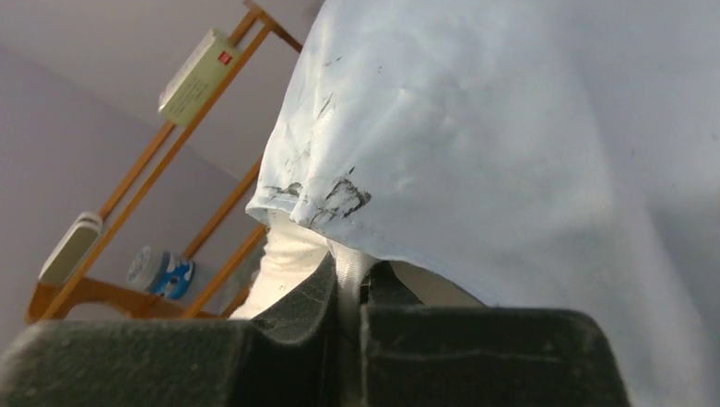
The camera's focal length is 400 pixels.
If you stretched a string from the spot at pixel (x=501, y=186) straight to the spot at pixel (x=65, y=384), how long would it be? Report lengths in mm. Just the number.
123
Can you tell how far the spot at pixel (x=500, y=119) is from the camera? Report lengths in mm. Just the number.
136
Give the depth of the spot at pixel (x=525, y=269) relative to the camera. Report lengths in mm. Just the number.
132
